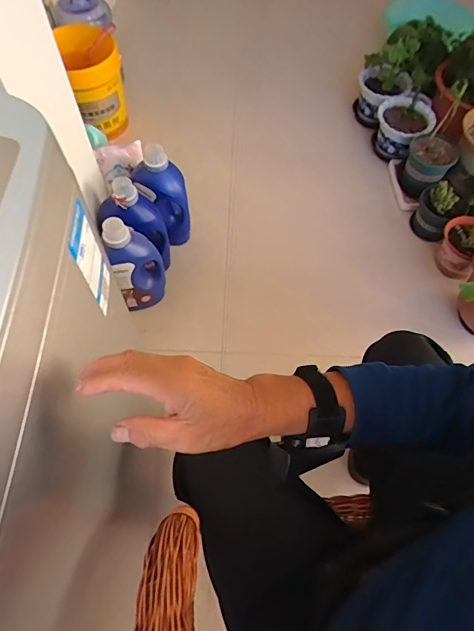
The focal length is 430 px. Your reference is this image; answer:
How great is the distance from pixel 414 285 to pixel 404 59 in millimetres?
732

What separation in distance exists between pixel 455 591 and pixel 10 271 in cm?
33.9

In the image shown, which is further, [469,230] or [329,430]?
[469,230]

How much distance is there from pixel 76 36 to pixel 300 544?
1611 millimetres

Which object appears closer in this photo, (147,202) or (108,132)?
(147,202)

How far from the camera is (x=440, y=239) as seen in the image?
4.318 ft

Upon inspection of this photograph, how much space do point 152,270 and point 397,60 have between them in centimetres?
104.4

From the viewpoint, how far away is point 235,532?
1.683ft

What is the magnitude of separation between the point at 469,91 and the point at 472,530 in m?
1.336

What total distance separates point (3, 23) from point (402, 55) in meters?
1.118

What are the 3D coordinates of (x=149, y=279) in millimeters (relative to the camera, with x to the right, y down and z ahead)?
(-239, -97, 1170)

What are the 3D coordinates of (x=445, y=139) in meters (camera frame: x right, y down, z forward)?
(0.625, -0.529, 1.285)

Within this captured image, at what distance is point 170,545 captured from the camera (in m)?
0.431

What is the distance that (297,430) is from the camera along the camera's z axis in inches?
14.71

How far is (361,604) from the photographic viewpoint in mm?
374

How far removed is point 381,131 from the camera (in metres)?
1.460

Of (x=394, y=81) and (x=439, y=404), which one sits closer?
(x=439, y=404)

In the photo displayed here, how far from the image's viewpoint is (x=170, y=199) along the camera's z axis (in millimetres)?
1195

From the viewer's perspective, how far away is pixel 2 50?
0.876 metres

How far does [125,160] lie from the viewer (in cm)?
122.5

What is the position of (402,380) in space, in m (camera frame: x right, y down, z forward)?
(0.154, 0.061, 0.398)

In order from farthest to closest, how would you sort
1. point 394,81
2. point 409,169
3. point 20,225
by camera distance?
point 394,81, point 409,169, point 20,225

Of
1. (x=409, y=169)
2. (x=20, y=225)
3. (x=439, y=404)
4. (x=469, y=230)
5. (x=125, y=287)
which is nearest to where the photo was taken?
(x=20, y=225)
